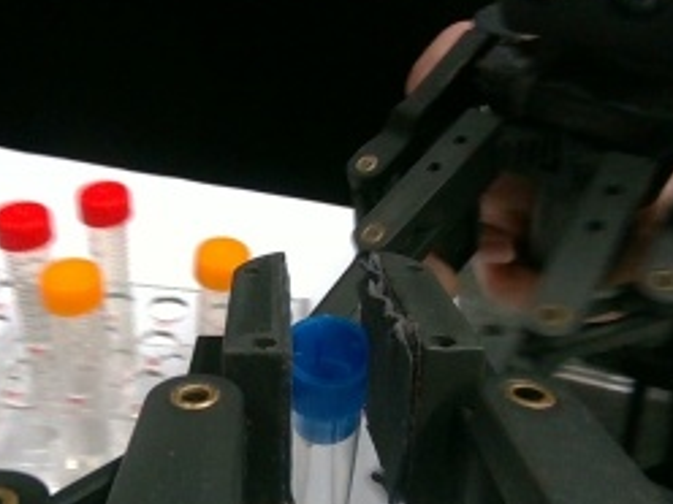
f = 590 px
| required jaw opening for the orange cap at column 69, row 277 | 1.9 cm |
| Euclidean distance the blue-capped test tube at column 329, row 337 to the orange cap at column 69, row 277 | 13.0 cm |
| farther from viewpoint the orange cap at column 69, row 277 vs the blue-capped test tube at column 329, row 337 | The orange cap |
